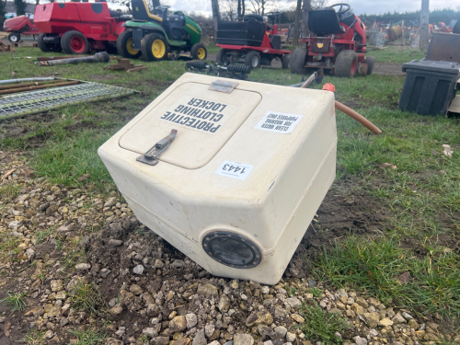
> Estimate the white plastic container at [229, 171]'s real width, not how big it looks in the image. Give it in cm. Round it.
The estimated width of the white plastic container at [229, 171] is 57 cm.
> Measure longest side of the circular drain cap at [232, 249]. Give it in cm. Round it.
In the real world, the longest dimension of the circular drain cap at [232, 249] is about 14 cm.
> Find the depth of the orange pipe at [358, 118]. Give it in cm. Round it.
The distance from the camera to the orange pipe at [358, 118] is 138 cm.
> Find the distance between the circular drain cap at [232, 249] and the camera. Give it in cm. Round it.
The circular drain cap at [232, 249] appears at a camera distance of 91 cm.
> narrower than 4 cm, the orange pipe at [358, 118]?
Yes.
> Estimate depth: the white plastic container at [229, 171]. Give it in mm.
The white plastic container at [229, 171] is at a depth of 899 mm.
